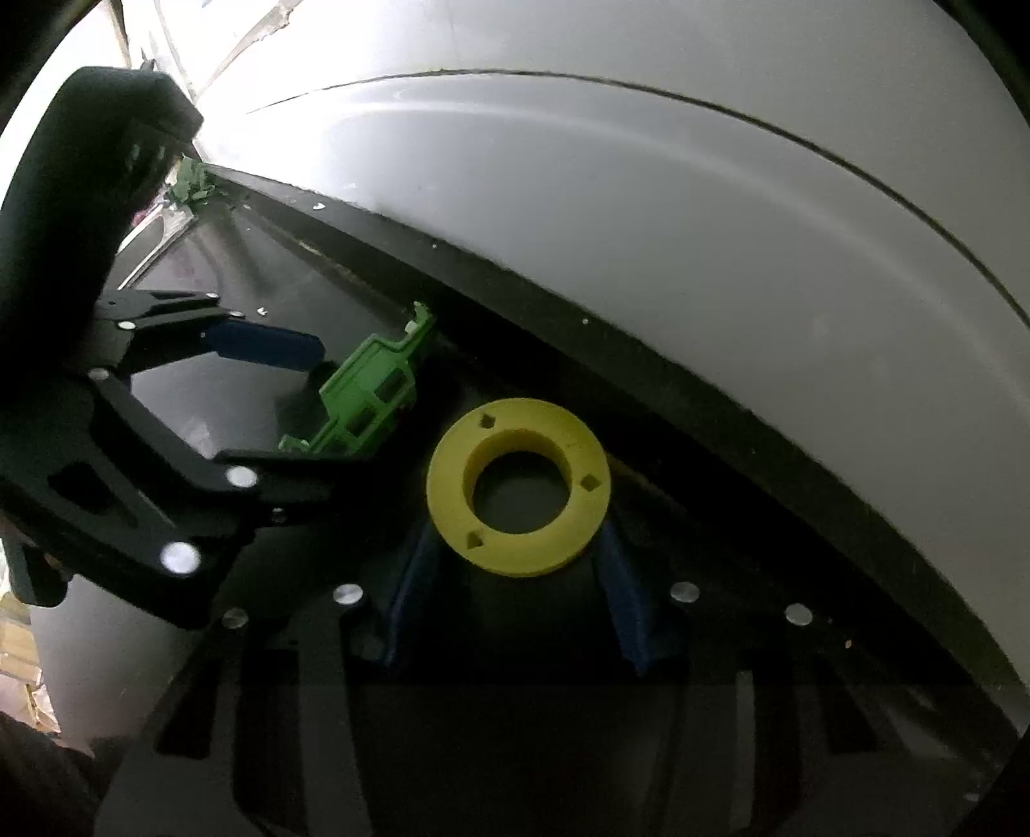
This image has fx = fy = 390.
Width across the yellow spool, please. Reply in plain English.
A gripper closing on the yellow spool needs an opening of about 5.6 cm.
